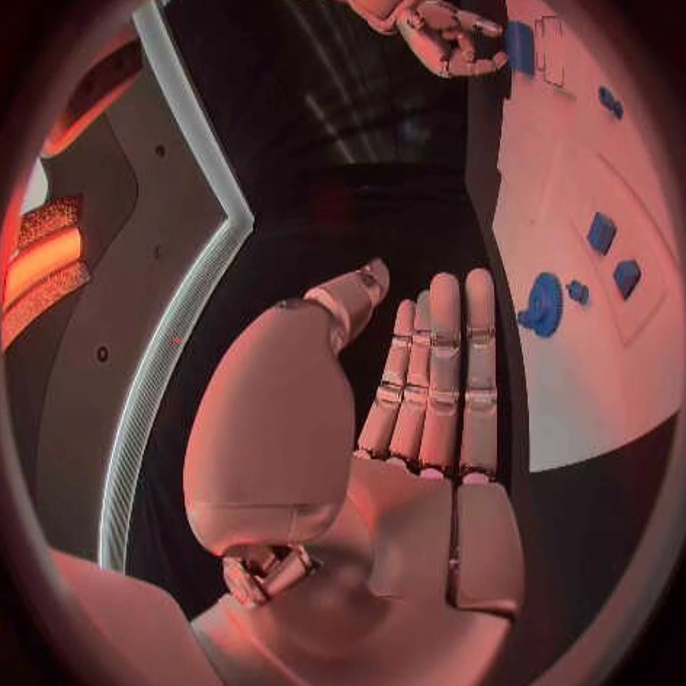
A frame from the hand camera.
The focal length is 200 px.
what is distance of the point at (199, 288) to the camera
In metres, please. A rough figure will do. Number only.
1.08

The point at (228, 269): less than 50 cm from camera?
Nope

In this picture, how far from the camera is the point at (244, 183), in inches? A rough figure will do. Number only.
53

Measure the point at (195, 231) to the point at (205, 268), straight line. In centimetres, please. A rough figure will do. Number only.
25

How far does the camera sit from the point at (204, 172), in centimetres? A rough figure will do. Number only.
109

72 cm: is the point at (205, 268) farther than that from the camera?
Yep

